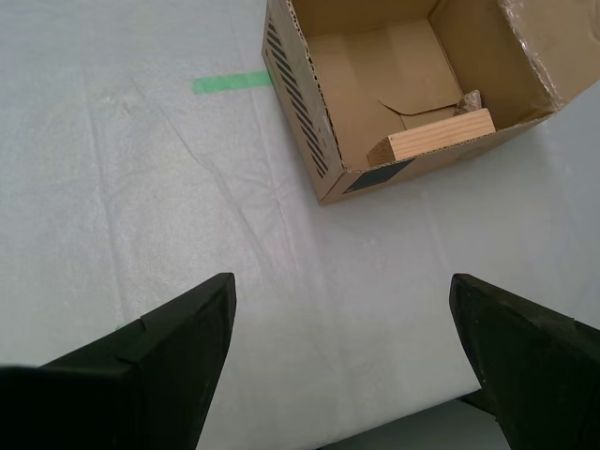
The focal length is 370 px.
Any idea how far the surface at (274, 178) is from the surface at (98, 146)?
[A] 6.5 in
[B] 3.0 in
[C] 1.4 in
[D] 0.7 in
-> [A]
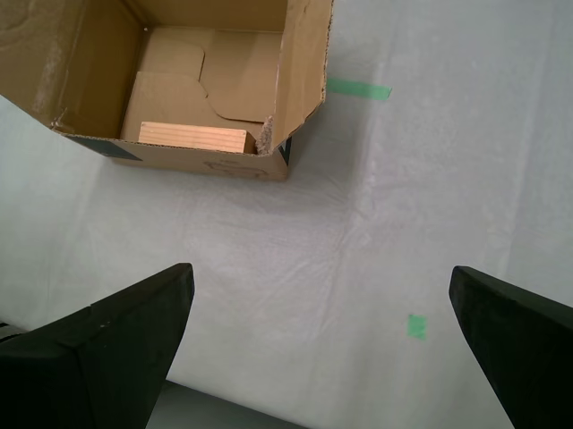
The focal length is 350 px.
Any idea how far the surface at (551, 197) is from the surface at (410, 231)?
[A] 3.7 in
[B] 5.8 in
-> [B]
